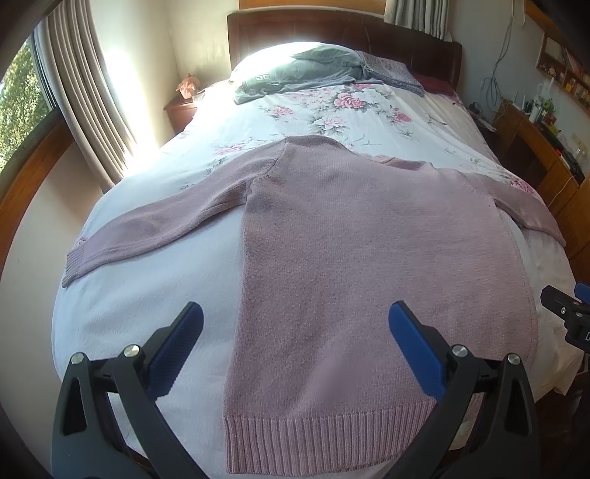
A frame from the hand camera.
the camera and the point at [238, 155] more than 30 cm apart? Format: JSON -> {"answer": true}
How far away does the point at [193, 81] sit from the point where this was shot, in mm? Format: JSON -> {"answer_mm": 1280}
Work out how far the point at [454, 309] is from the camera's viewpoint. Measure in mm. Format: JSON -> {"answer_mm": 212}
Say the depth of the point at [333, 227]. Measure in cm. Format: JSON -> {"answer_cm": 30.1}
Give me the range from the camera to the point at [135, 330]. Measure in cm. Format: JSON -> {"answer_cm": 24.1}
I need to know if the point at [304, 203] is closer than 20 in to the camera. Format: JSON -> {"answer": true}
